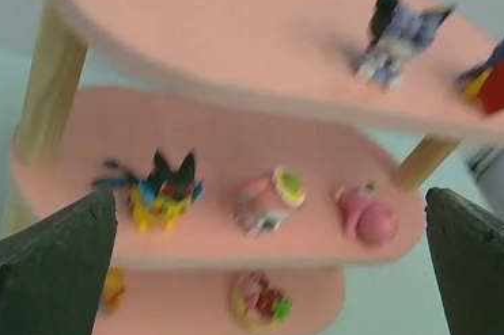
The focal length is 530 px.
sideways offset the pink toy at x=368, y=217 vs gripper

Right: 83 mm.

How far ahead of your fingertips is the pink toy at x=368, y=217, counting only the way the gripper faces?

157 mm.

